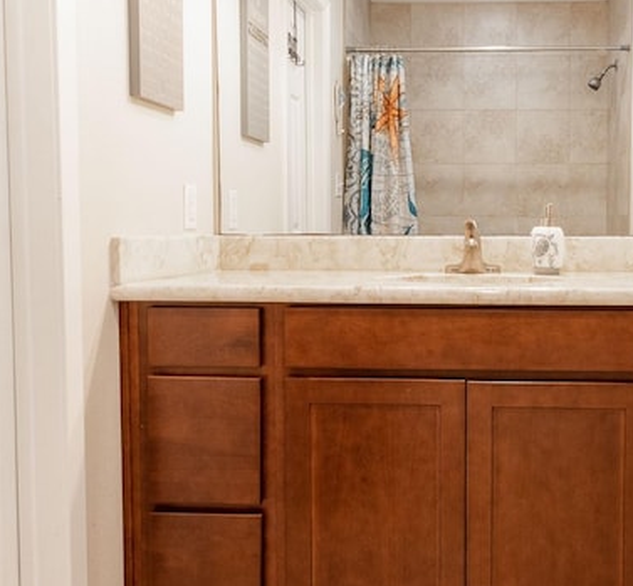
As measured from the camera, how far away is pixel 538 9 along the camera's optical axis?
234 centimetres

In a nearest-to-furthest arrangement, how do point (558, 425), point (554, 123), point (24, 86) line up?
point (24, 86) → point (558, 425) → point (554, 123)

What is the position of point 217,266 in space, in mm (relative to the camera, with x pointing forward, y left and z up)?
(2499, 291, 80)

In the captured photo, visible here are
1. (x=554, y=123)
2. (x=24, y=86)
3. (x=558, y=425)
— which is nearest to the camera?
(x=24, y=86)

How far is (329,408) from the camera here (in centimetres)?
188

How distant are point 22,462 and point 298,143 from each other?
1259mm

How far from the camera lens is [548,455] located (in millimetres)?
1838

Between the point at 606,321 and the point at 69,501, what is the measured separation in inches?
45.1

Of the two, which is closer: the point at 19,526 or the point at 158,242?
the point at 19,526

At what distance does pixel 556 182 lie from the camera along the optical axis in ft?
7.80

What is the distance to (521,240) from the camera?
2.42m

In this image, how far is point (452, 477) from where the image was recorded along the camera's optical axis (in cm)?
186

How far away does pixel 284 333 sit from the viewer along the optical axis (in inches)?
73.6

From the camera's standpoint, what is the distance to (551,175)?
2.38 metres

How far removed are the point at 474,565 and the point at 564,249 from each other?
0.94m

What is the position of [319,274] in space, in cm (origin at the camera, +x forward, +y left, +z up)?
(236, -1, 5)

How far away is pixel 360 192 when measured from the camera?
246cm

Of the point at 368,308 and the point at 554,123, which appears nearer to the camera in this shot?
the point at 368,308

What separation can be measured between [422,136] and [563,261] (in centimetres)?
53

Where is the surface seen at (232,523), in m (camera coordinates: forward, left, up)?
(1.91, 0.18, -0.51)

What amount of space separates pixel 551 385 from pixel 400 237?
30.5 inches

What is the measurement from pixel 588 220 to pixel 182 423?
1270 mm
